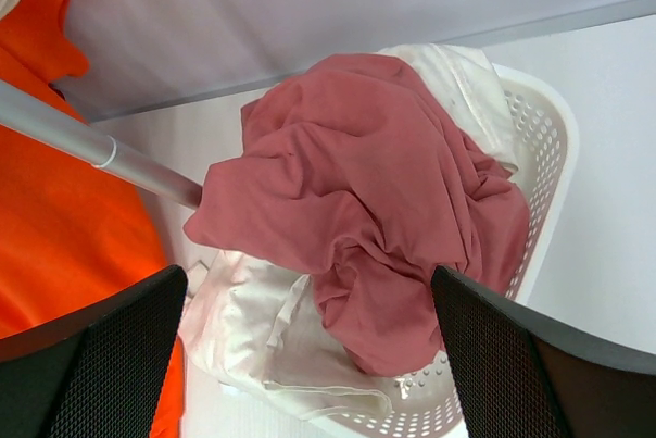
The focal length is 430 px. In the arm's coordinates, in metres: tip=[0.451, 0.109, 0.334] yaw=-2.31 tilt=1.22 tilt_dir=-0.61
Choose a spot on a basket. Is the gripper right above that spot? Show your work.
Basket: pixel (425, 424)
Where the gripper would land: (404, 318)
Offset right in the image ≈ 0.008 m
Offset up in the image ≈ -0.086 m
Image right, in the arm's axes = (cos(yaw), sin(yaw)) = (cos(-2.31), sin(-2.31)) = (-0.674, -0.739)
Image up, in the arm's axes = (-sin(yaw), cos(yaw)) = (0.739, -0.674)
Move = offset right * image right + offset up * image up = 0.008 * (-0.674, -0.739) + (-0.086) * (0.739, -0.674) = (-0.069, 0.052) m
Target = tip + move = (0.451, 0.109) + (-0.069, 0.052) = (0.382, 0.161) m
Length of the move = sqrt((-0.069)^2 + 0.052^2) = 0.086 m
Lined up (within 0.02 m)? 0.086 >= 0.02, so no
